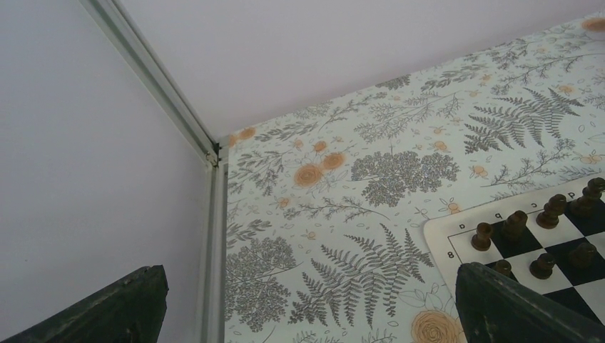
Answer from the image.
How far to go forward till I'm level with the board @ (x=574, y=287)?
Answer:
12.6 centimeters
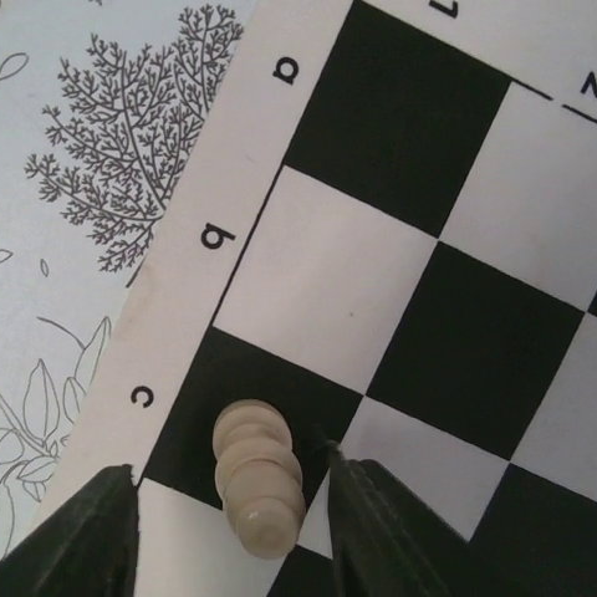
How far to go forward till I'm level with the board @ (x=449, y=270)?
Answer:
3.7 centimeters
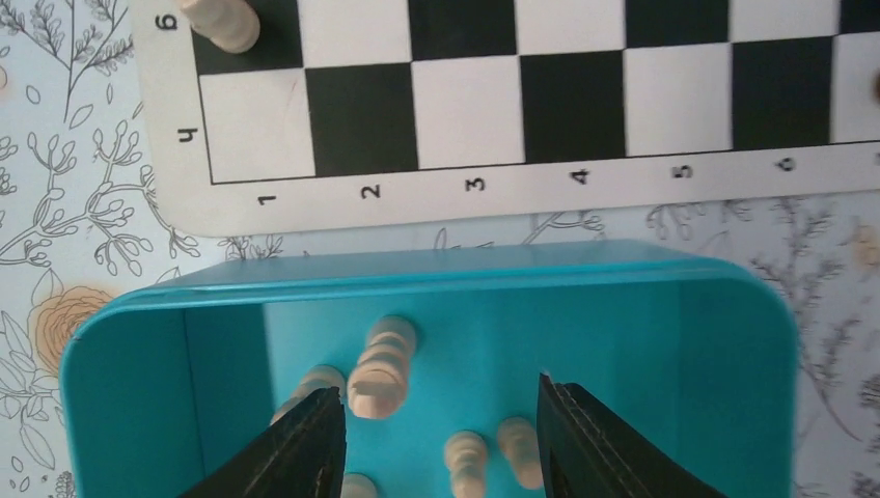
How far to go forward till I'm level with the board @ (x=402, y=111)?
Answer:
9.0 centimeters
